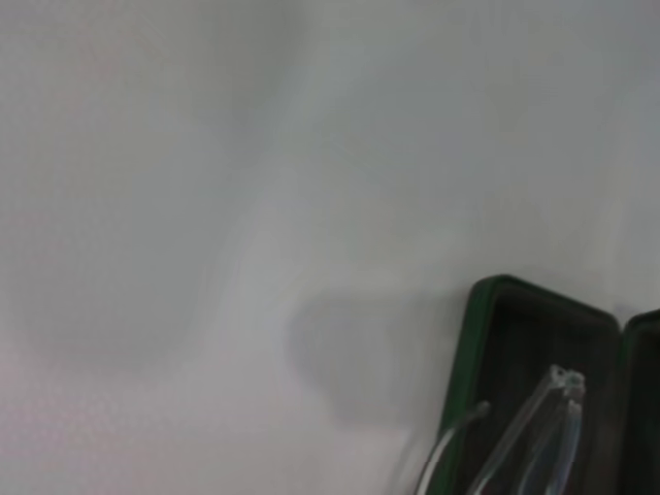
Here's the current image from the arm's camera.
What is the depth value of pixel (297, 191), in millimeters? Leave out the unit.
228
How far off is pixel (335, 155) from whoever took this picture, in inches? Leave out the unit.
9
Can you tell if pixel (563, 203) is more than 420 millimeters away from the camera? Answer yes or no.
No.
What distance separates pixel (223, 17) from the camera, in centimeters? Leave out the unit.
23
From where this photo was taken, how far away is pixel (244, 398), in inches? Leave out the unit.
8
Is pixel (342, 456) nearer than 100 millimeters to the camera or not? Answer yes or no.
No.
